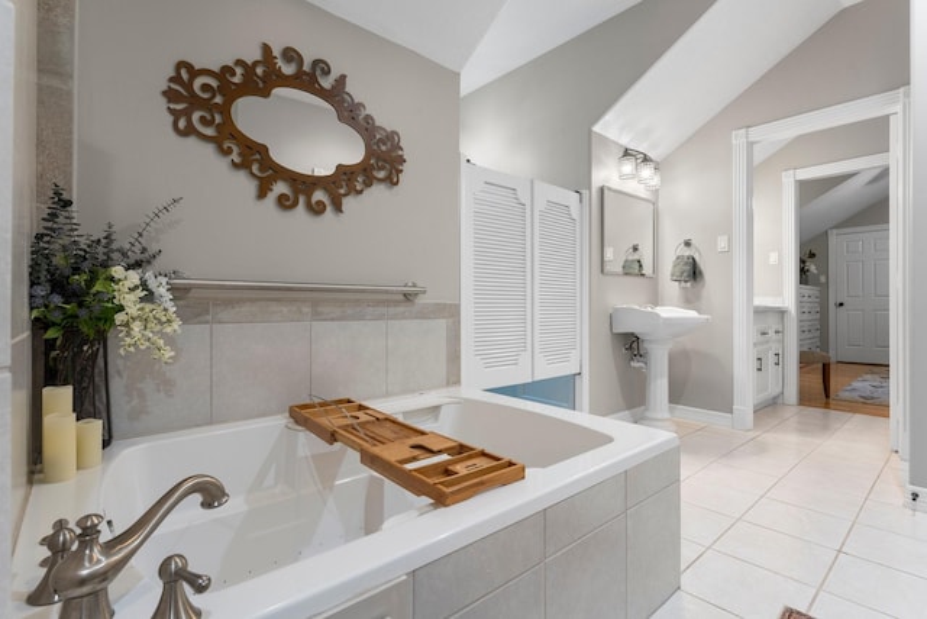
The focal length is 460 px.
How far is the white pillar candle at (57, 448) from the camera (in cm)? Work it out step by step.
Edge pixels: (59, 413), (59, 482)
Actual span: about 15.7 cm
Apparent span = 482 - 413 = 69 px
Distance from the camera = focal length * actual span / apparent span = 460 * 15.7 / 69 = 104.7 cm
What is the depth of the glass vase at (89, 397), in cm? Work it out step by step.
Edge pixels: (97, 337), (103, 447)
Actual span: about 28.6 cm
Apparent span = sqrt((103 - 97)^2 + (447 - 337)^2) = 110 px
Distance from the camera = focal length * actual span / apparent span = 460 * 28.6 / 110 = 119.6 cm
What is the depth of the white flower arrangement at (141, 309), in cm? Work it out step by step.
Edge pixels: (152, 271), (152, 358)
Actual span: about 22.1 cm
Apparent span = 358 - 271 = 87 px
Distance from the camera = focal length * actual span / apparent span = 460 * 22.1 / 87 = 116.9 cm
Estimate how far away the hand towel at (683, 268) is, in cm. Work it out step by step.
Edge pixels: (670, 271), (701, 271)
Actual span: about 22.3 cm
Apparent span = 701 - 670 = 31 px
Distance from the camera = focal length * actual span / apparent span = 460 * 22.3 / 31 = 330.9 cm
